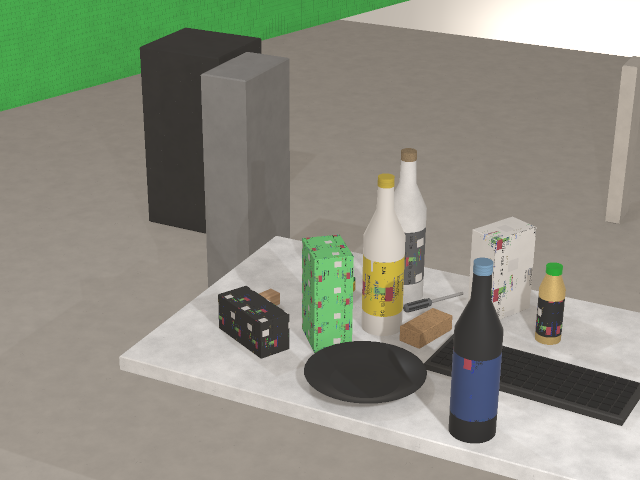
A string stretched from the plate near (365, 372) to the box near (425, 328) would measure 16 centimetres.
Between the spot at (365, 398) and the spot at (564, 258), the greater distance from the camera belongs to the spot at (564, 258).
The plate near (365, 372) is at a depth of 214 centimetres.
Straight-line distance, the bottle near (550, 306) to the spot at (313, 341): 43 centimetres.
